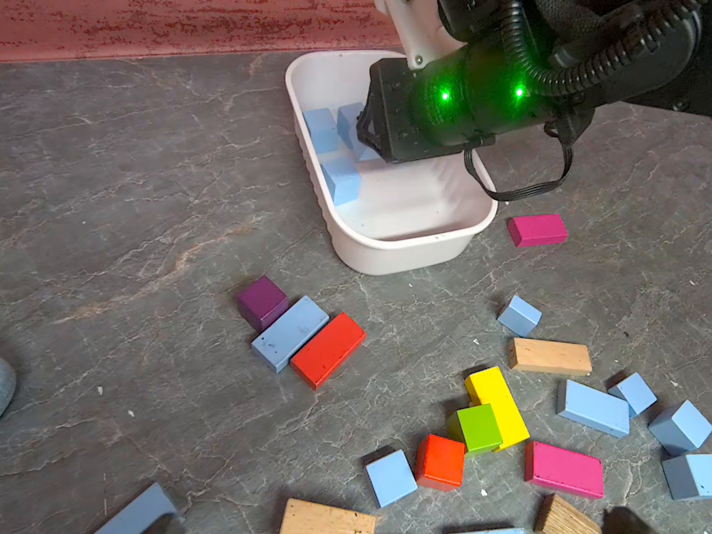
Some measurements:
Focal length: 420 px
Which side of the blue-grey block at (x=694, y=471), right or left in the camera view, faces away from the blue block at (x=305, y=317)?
right

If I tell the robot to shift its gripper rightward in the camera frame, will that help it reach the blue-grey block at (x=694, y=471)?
yes

